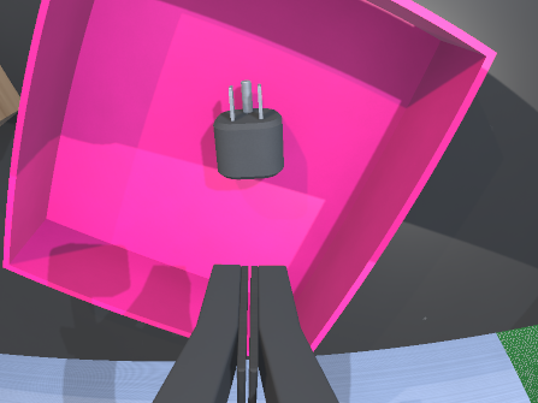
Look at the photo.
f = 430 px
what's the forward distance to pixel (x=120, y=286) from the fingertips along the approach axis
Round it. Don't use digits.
eight centimetres
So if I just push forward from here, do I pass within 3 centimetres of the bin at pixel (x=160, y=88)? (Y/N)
N
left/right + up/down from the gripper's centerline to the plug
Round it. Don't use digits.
left by zero centimetres, then up by one centimetre
